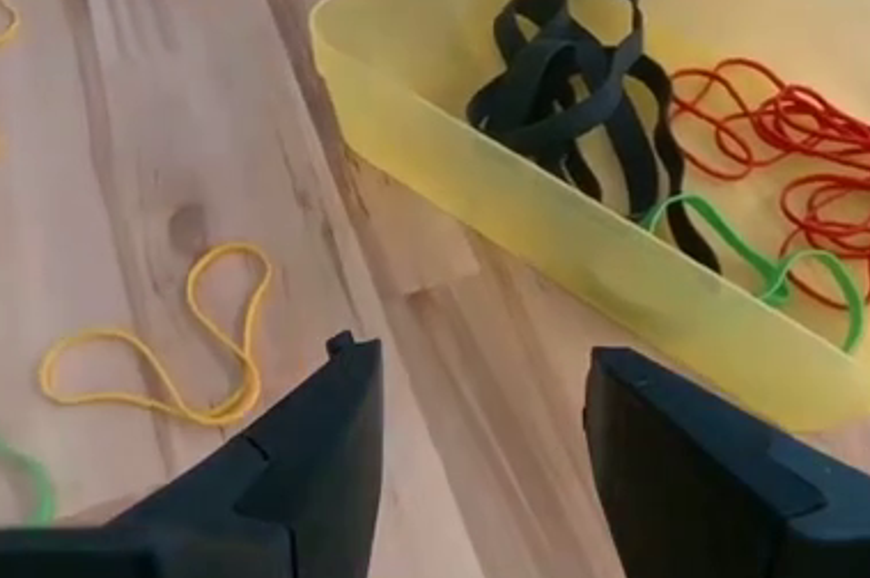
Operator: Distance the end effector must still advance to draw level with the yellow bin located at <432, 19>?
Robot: 298 millimeters
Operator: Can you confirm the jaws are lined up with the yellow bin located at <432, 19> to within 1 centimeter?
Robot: nope
